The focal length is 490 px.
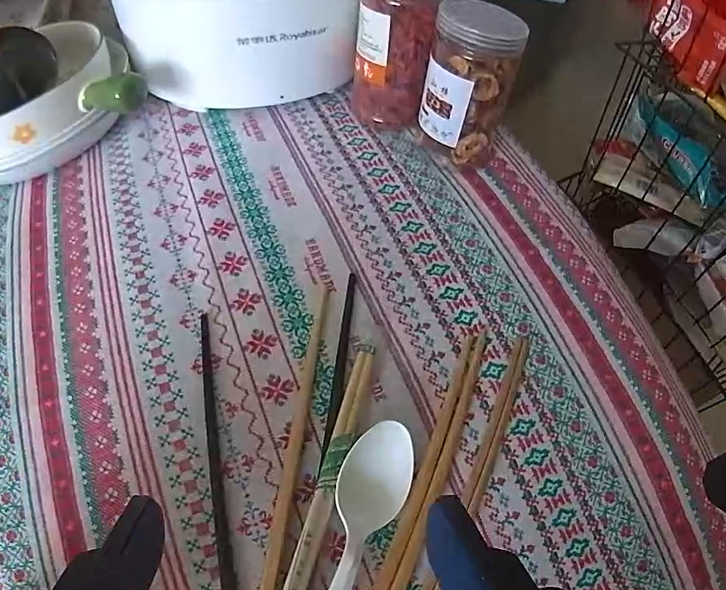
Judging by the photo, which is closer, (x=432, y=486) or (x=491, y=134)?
(x=432, y=486)

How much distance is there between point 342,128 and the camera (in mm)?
376

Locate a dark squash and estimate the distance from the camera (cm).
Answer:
[9, 77], 26.6 cm

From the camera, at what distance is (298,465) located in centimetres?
22.8

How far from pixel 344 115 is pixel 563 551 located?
344 millimetres

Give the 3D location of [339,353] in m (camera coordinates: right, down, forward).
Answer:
(-0.013, 0.032, 0.265)

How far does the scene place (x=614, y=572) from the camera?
20.7 centimetres

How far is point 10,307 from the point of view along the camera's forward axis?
0.260m

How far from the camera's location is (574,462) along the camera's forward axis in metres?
0.243

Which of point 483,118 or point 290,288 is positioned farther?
point 483,118

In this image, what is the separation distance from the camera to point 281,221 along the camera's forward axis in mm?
316

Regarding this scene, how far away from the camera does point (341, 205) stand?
0.327 meters

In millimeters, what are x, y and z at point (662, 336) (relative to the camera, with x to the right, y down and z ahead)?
(328, 31, 466)

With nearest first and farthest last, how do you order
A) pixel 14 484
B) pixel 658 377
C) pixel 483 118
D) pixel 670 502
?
1. pixel 14 484
2. pixel 670 502
3. pixel 658 377
4. pixel 483 118

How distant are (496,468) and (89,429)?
21.8cm

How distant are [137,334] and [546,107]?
0.987m

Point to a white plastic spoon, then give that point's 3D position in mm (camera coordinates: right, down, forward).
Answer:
(367, 494), at (4, 92, 216)

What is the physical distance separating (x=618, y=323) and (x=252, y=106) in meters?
0.307

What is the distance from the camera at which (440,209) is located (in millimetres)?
336

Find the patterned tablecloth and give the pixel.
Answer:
[153,254]
